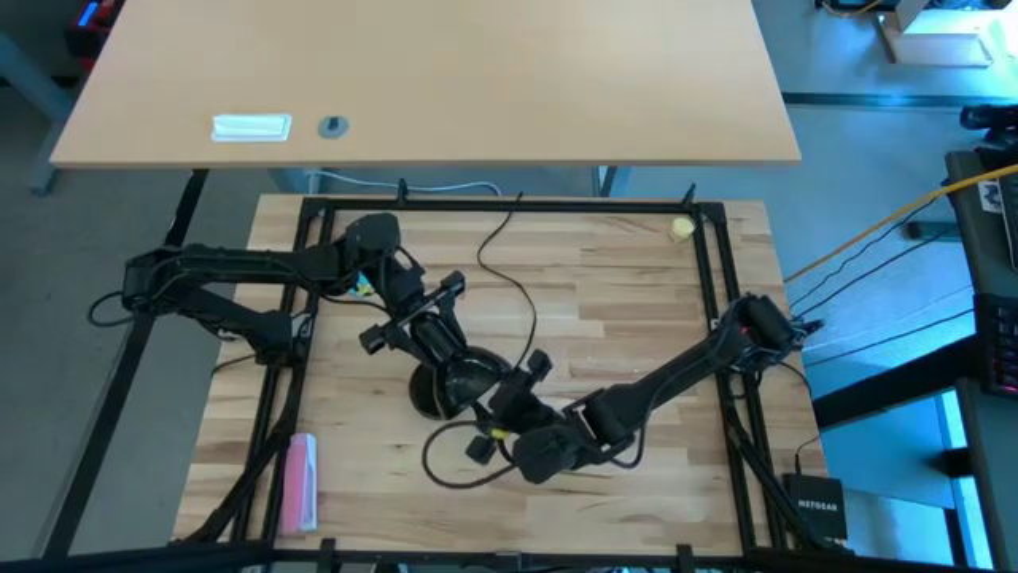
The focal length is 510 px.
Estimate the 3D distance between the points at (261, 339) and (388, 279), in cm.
30.5
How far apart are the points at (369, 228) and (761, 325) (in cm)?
55.2
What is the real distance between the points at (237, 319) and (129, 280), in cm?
17.8
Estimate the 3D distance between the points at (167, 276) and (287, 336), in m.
0.254
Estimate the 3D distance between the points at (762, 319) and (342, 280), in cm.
59.1
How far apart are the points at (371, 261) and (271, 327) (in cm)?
30.7
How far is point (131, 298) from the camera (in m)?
0.683
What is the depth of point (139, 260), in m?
0.696
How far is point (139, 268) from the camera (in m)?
0.691
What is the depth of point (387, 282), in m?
0.763
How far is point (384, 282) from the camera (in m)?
0.762
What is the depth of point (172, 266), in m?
0.724
